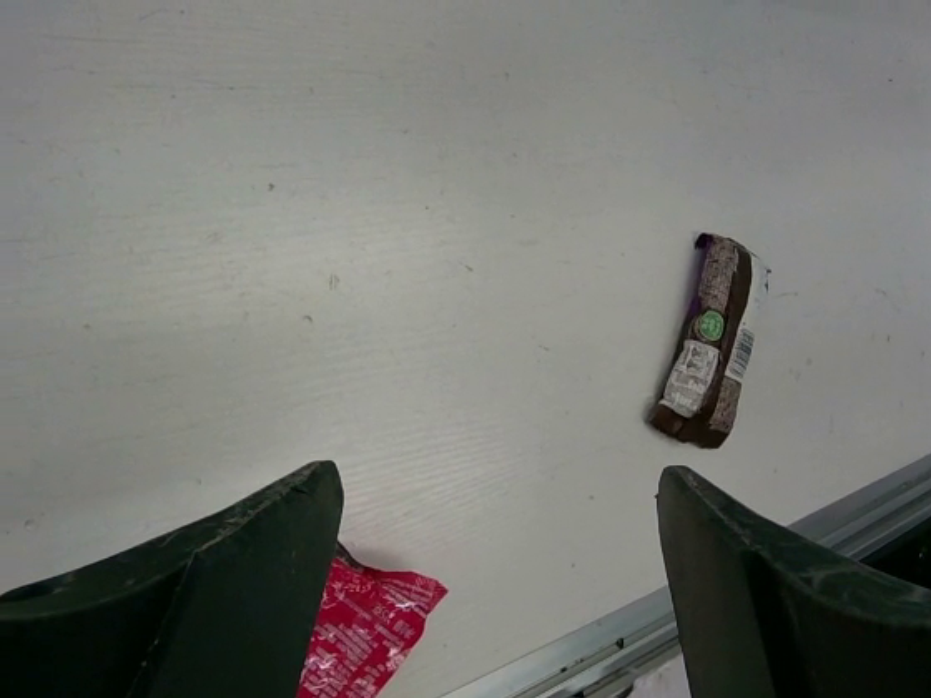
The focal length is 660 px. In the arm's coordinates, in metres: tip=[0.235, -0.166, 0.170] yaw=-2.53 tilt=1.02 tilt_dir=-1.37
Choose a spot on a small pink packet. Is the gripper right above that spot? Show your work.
Small pink packet: at (374, 610)
Going straight down, the gripper lands at: (311, 447)
Error right in the picture ≈ 0.020 m
Error up in the picture ≈ -0.067 m
Picture right, in the arm's axes = (cos(yaw), sin(yaw)) = (cos(-2.53), sin(-2.53)) = (-0.819, -0.574)
Picture up, in the arm's axes = (-sin(yaw), cos(yaw)) = (0.574, -0.819)
Move = error right × picture right + error up × picture up = 0.020 × (-0.819, -0.574) + (-0.067) × (0.574, -0.819) = (-0.055, 0.043) m
Target = tip + move = (0.235, -0.166) + (-0.055, 0.043) = (0.180, -0.123) m
Length of the move = √((-0.055)² + 0.043²) = 0.070 m
Lined up (within 0.02 m)? 0.070 ≥ 0.02, so no
